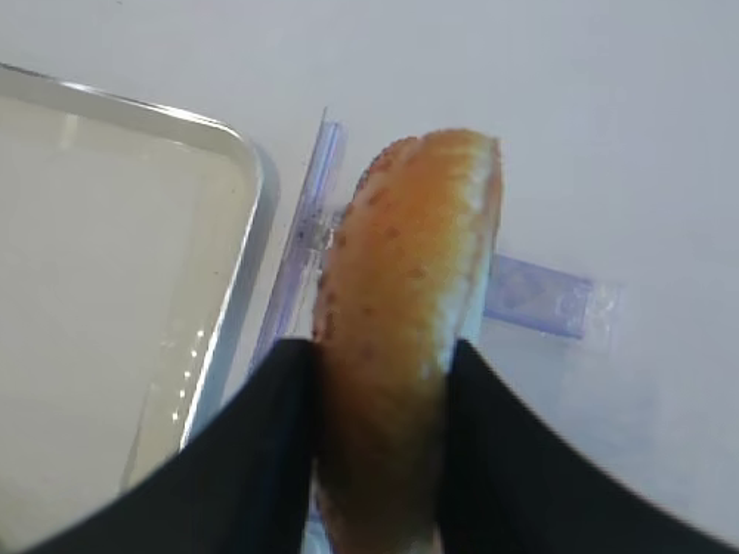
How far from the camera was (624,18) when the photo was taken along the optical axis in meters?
0.406

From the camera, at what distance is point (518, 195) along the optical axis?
39.2 centimetres

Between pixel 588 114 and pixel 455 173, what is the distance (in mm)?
311

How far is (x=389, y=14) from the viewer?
0.396 metres

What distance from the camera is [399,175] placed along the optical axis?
0.119 m

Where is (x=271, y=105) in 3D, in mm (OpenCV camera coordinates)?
(-53, -93, 386)

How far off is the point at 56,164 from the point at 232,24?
11.9cm

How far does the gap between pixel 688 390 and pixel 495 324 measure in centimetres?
10.8

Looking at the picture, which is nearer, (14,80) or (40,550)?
(40,550)

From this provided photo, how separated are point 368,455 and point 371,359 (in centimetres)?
1.4

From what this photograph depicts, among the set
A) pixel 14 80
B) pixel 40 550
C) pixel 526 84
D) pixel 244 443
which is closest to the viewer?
pixel 40 550

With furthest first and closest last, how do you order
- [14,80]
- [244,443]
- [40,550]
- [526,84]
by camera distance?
1. [526,84]
2. [14,80]
3. [244,443]
4. [40,550]

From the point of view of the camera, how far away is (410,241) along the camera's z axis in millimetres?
110

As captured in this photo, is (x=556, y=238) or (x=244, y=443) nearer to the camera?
(x=244, y=443)

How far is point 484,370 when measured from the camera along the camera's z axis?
0.346 ft

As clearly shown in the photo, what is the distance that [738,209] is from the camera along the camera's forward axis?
0.400 m

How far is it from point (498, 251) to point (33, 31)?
27.3cm

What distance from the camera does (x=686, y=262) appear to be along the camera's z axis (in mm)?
395

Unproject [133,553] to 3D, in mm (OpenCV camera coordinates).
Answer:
(-20, 23, 63)

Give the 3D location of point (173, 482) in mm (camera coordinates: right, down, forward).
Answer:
(-21, 21, 77)

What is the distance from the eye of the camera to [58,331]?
365mm

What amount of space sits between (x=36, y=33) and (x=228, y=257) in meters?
0.157

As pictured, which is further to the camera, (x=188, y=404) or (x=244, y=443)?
(x=188, y=404)
